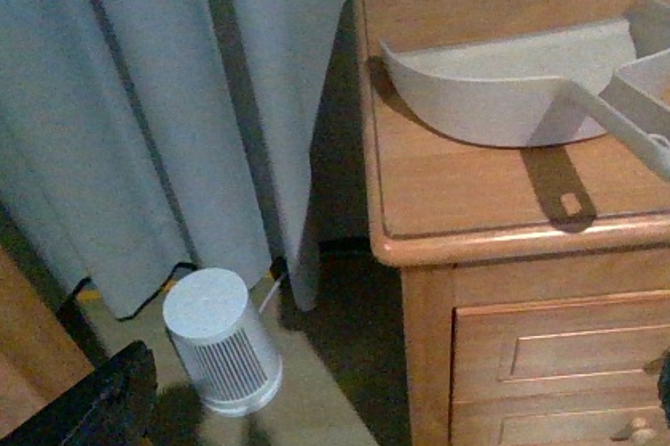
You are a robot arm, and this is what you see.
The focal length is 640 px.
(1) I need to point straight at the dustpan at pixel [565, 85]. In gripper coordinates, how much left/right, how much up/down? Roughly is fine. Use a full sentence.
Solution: To line the gripper up with the dustpan at pixel [565, 85] in its own frame, it should move 12 cm to the right and 5 cm down.
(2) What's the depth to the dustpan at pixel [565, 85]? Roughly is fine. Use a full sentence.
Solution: The estimated depth of the dustpan at pixel [565, 85] from the camera is 39 cm.
